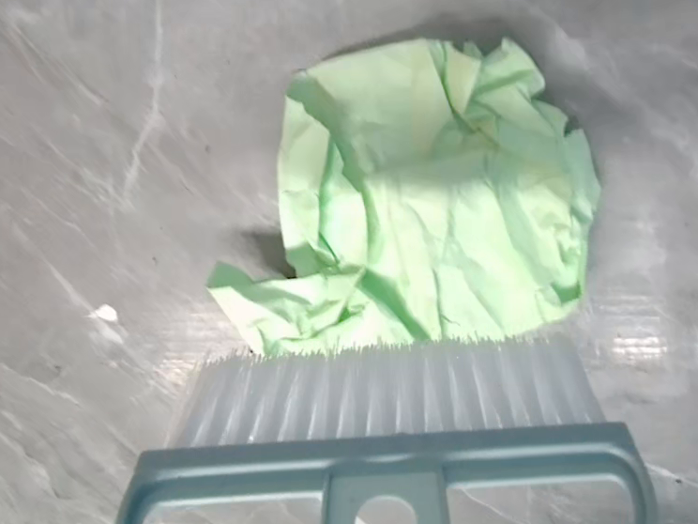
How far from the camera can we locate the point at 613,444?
0.11 m

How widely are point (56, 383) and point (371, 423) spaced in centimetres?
23.3

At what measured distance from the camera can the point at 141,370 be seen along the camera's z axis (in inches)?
11.47

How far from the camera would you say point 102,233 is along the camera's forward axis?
27.6 centimetres

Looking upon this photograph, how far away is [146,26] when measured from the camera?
247mm

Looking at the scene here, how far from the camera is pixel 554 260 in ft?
0.71

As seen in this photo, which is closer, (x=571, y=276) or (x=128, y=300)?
(x=571, y=276)

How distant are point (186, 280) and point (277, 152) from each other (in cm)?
6.7

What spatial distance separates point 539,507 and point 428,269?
11.7 centimetres

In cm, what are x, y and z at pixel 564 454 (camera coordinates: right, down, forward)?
(3.8, 3.2, 10.8)

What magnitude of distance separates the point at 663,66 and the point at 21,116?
0.805 feet

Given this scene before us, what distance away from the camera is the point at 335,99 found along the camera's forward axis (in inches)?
9.18

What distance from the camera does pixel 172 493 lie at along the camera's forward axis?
0.371 feet

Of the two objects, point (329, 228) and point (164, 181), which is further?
point (164, 181)

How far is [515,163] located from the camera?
0.707 ft

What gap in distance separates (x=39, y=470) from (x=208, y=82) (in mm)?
205

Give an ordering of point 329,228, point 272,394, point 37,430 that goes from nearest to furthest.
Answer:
1. point 272,394
2. point 329,228
3. point 37,430

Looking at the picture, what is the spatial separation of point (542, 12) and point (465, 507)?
0.625 feet

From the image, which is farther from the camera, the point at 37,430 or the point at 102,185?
the point at 37,430

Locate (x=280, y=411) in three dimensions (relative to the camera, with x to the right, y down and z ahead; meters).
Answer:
(-0.013, 0.028, 0.124)

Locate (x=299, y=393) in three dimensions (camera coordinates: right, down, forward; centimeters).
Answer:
(-1.0, 2.5, 12.9)

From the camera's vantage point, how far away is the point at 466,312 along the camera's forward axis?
231 millimetres

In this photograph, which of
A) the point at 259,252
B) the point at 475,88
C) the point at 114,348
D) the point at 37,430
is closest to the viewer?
the point at 475,88
